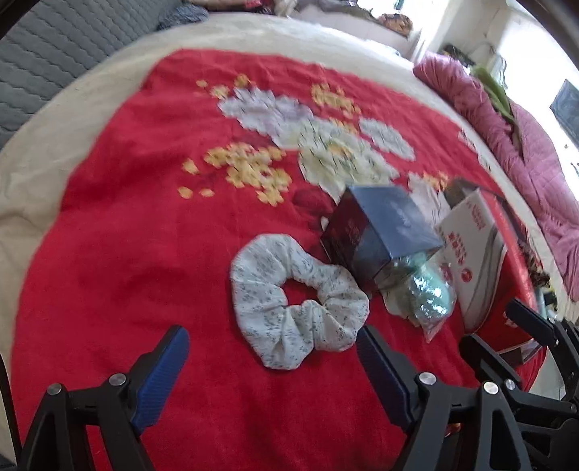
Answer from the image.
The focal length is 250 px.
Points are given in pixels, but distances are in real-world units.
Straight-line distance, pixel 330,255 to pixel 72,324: 9.1 inches.
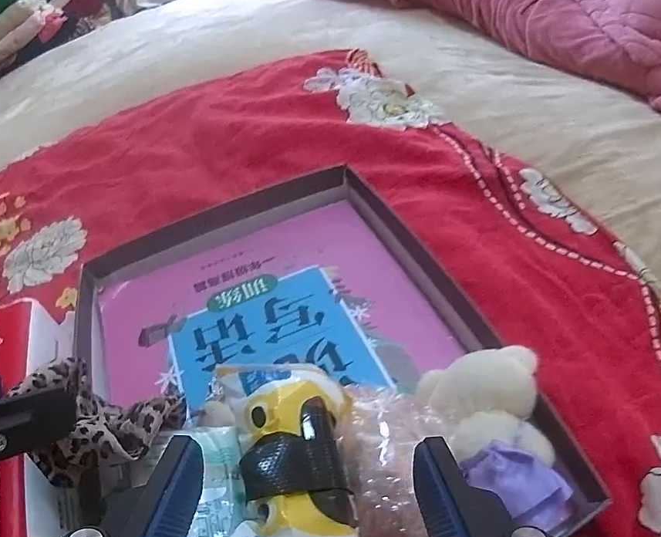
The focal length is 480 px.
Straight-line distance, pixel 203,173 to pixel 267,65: 10.4 inches.
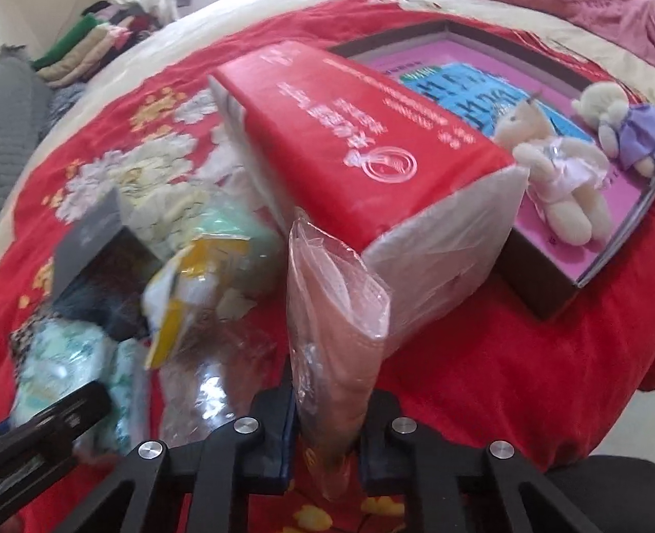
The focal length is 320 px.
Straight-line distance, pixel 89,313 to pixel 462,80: 13.9 inches.
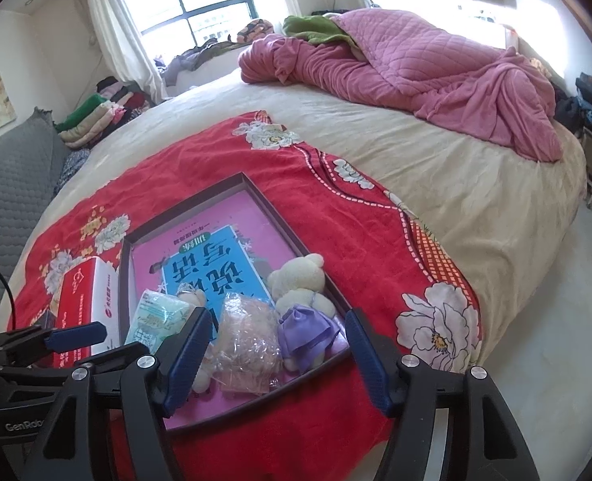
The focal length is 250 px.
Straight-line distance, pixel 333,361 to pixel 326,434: 2.6 inches.
